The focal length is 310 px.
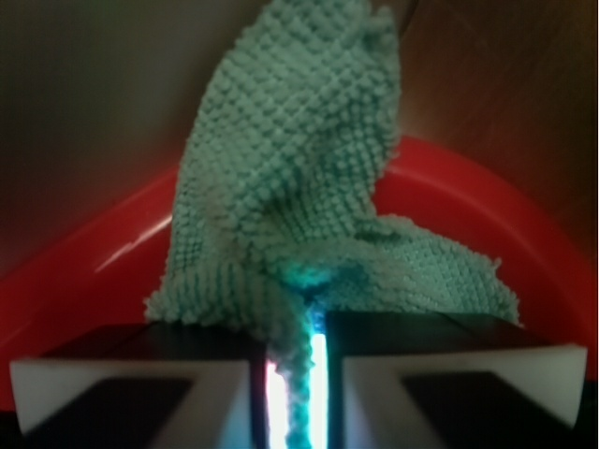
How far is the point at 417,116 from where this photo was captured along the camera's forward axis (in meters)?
0.07

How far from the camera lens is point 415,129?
0.07 m

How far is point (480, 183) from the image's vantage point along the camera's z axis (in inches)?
2.66
